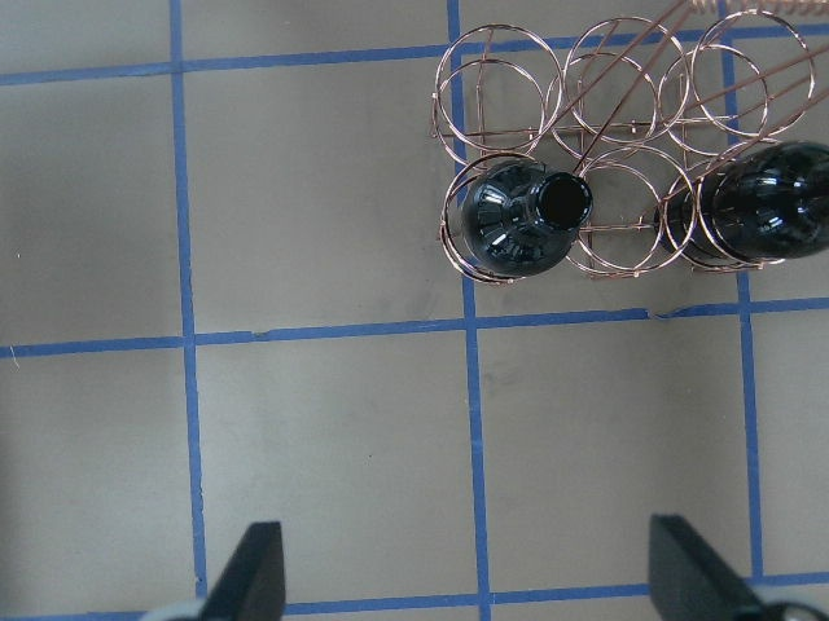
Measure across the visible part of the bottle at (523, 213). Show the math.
Physical size ≈ 7.1 cm
Edges: (499, 274), (544, 164)
Size in pixels = √((544 − 499)² + (274 − 164)²) = 119 px
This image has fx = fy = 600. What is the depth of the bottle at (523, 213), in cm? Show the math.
Distance = focal length × physical size / size in pixels = 600 × 7.1 / 119 = 35.8 cm
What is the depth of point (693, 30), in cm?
52.6
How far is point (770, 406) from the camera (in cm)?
52.3
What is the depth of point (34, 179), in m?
0.526
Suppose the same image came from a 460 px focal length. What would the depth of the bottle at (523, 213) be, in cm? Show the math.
Distance = focal length × physical size / size in pixels = 460 × 7.1 / 119 = 27.4 cm
